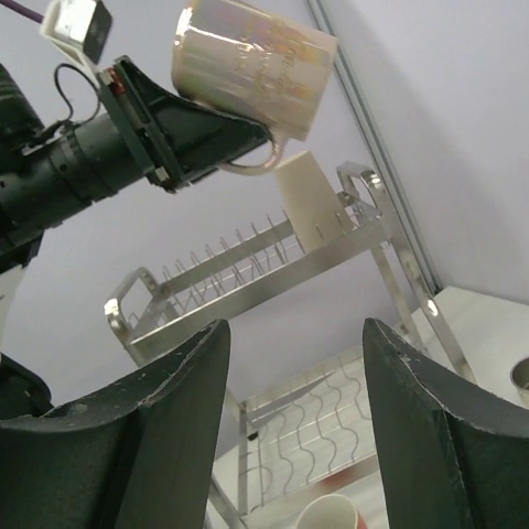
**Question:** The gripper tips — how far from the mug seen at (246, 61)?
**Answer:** ~0.244 metres.

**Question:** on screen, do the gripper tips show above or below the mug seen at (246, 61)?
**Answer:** Below.

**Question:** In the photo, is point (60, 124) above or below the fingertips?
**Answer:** Above.

